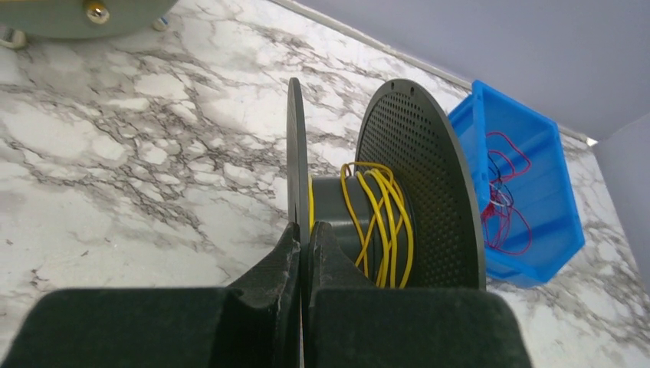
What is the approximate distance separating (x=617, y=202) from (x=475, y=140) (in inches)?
20.54

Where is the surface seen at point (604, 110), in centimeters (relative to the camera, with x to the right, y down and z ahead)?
(59.2, -16.7, 70.3)

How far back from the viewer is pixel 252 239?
1.165 ft

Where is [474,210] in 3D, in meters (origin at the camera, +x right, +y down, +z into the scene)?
(0.057, 0.009, 0.128)

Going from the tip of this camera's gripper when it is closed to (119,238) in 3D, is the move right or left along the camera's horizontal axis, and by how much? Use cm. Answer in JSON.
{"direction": "left", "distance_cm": 18.8}

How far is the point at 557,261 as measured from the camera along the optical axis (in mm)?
398

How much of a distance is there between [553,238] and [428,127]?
1.176 ft

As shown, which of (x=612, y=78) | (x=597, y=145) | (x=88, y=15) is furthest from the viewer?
(x=597, y=145)

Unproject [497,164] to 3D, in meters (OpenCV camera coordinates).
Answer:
(0.274, -0.038, 0.532)

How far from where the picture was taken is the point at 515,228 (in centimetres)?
47.3

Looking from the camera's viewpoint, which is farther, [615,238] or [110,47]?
[615,238]

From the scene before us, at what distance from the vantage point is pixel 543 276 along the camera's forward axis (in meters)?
0.407

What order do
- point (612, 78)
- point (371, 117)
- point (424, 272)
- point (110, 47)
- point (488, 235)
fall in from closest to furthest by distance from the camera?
point (424, 272)
point (371, 117)
point (110, 47)
point (488, 235)
point (612, 78)

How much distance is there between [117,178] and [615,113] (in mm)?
925

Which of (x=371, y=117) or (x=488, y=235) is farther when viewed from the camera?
(x=488, y=235)

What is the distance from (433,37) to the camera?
0.609 m

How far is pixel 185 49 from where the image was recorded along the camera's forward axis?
1.432 ft

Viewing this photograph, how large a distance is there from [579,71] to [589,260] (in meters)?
0.357

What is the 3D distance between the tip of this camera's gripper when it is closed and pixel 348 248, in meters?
0.030

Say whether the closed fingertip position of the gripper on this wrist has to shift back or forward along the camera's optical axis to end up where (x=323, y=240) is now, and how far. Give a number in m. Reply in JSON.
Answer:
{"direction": "back", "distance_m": 0.032}

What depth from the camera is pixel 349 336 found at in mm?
31

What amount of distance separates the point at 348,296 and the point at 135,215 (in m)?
0.346

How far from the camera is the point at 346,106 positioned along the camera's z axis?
0.502m

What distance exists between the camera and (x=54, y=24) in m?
0.330

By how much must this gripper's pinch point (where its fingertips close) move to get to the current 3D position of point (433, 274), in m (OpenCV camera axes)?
(0.055, 0.021, 0.002)

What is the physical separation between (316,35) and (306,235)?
51.1 cm

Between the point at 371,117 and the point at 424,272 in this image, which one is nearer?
the point at 424,272
